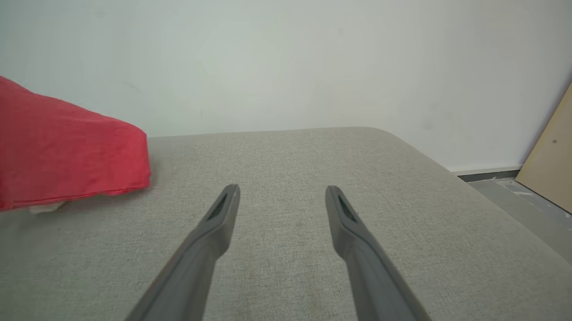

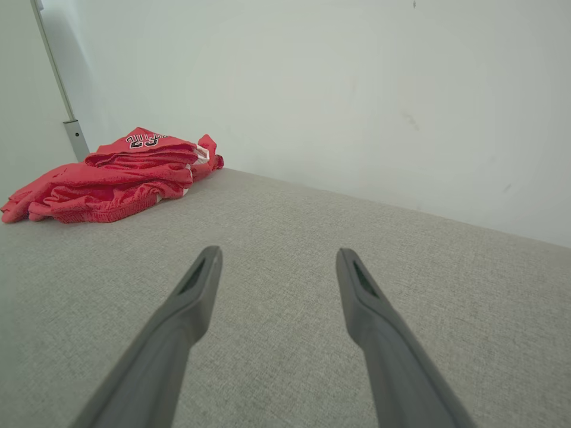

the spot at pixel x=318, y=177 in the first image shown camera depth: 11.7 inches
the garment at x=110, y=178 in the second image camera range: 13.3 inches
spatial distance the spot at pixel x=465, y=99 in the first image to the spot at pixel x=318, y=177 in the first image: 29.1 inches
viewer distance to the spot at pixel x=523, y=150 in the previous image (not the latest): 34.9 inches
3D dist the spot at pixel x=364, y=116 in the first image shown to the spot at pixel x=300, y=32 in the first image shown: 12.4 inches
